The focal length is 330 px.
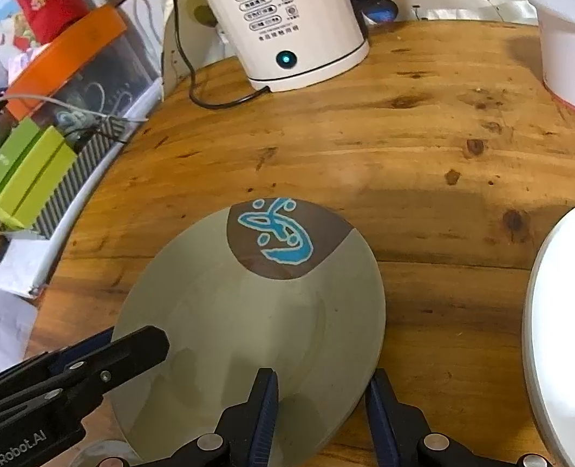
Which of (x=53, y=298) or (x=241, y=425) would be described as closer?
(x=241, y=425)

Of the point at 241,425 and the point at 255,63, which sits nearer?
the point at 241,425

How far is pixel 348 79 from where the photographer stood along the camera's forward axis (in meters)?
0.30

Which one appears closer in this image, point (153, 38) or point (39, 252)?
point (39, 252)

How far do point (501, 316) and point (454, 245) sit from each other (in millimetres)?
46

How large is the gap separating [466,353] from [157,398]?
15.1 centimetres

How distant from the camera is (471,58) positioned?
0.27 meters

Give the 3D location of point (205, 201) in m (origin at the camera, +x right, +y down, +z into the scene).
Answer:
(-0.066, -0.027, 0.265)

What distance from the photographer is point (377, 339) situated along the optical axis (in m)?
0.11

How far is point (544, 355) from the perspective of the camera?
0.07 meters

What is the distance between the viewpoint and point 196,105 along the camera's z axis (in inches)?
16.00

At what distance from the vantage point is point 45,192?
41.8cm

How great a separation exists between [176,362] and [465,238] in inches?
6.52

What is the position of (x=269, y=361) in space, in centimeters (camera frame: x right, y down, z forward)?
(-0.8, 5.5, 13.7)

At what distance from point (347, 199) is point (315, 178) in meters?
0.03

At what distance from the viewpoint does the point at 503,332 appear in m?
0.12

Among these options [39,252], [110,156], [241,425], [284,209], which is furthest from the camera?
[110,156]

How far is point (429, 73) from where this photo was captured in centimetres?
26.6

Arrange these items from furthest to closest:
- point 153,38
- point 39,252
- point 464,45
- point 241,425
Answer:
point 153,38, point 39,252, point 464,45, point 241,425

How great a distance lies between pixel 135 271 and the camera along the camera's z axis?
0.832ft

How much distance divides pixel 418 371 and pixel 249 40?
319 mm

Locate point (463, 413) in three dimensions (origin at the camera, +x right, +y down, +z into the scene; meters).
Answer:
(0.075, 0.074, 0.112)

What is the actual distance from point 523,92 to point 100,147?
21.72 inches
